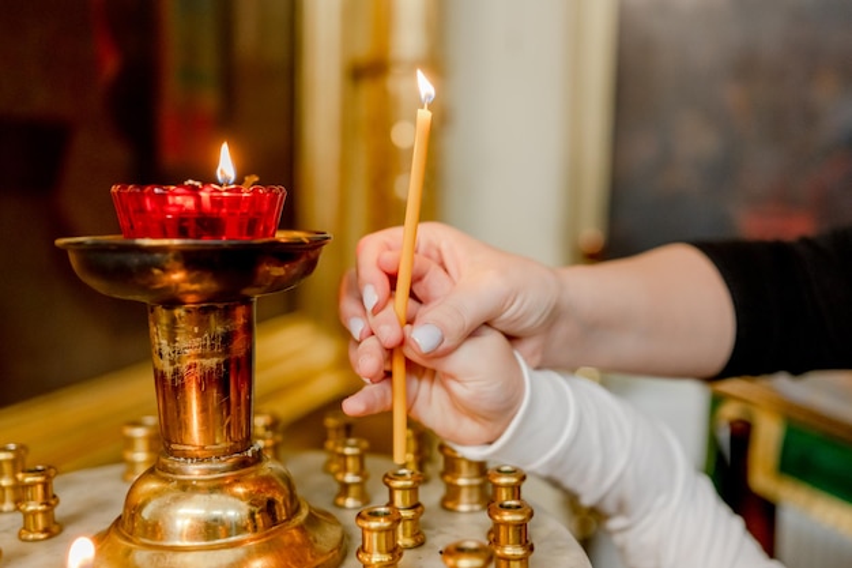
measured distance the thin white candle at pixel <407, 269> to the red glass candle holder at pixel <199, 210> (m): 0.13
measured distance the point at <822, 254> to the point at <121, 138> (m): 0.53
measured distance the point at <105, 151> to the point at <240, 455> (m): 0.36
